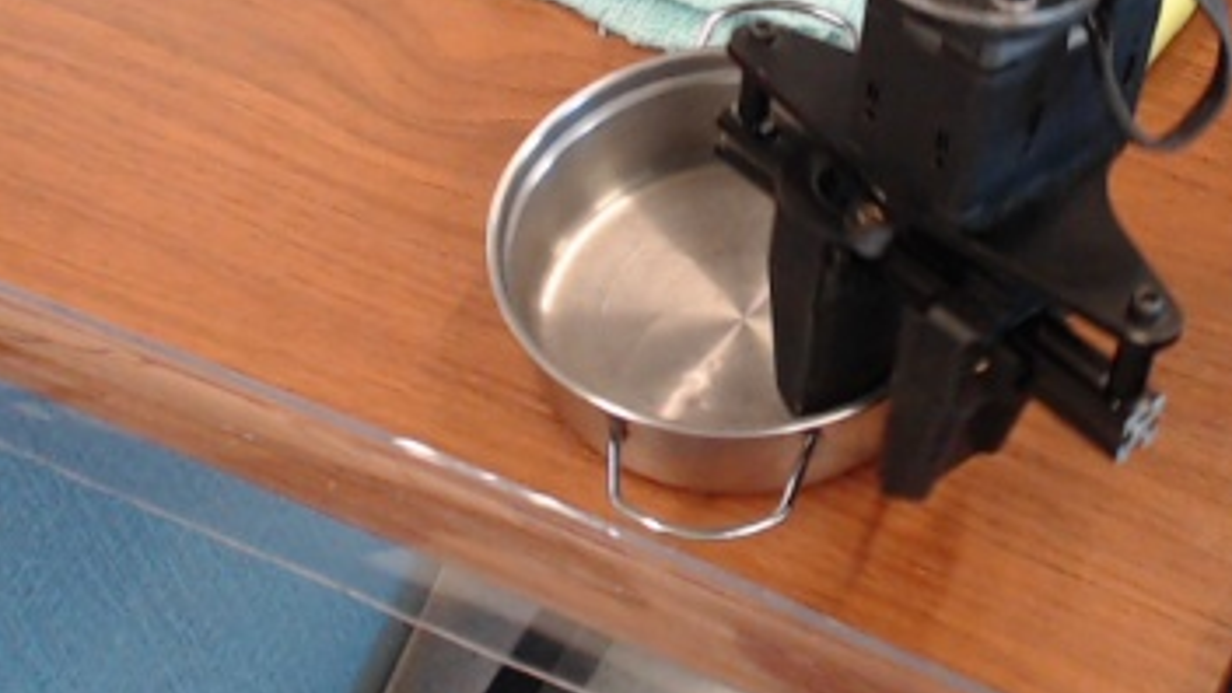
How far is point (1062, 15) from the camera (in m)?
0.32
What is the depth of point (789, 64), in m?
0.38
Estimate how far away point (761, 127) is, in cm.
39.3
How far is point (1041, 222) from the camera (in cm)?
35.2
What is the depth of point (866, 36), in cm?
34.7
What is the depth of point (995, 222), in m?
0.35
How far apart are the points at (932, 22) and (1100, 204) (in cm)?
5.5
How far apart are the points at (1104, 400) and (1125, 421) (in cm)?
0.5
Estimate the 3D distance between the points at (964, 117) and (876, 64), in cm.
2.0
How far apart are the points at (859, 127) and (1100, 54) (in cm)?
4.2
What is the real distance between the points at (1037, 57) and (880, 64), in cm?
2.7
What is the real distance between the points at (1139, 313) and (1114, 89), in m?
0.04
